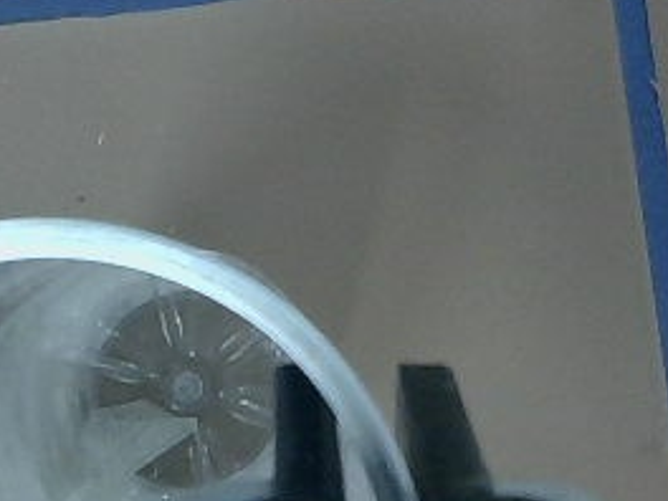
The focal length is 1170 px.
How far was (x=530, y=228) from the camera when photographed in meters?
0.360

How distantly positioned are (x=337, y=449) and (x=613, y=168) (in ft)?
0.799

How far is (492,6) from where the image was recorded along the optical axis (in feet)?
1.200

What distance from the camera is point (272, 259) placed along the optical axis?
34.8 centimetres

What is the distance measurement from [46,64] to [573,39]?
6.40 inches

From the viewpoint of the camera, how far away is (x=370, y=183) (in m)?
0.355

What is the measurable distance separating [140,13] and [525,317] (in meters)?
0.148

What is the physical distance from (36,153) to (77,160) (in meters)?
0.012

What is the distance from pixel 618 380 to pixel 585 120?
0.079m

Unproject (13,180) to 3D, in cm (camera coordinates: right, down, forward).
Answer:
(-9.4, -2.0, 34.0)

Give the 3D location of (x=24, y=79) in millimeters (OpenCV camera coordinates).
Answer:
(-92, -51, 343)

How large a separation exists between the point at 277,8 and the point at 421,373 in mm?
215

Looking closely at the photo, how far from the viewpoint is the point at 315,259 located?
13.79 inches

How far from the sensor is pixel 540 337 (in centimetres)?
35.7

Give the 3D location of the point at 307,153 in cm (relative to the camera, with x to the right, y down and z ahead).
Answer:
(-0.8, -3.0, 35.4)

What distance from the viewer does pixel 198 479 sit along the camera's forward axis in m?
0.302

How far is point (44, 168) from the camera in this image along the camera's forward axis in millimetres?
342

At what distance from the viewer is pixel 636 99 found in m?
0.367
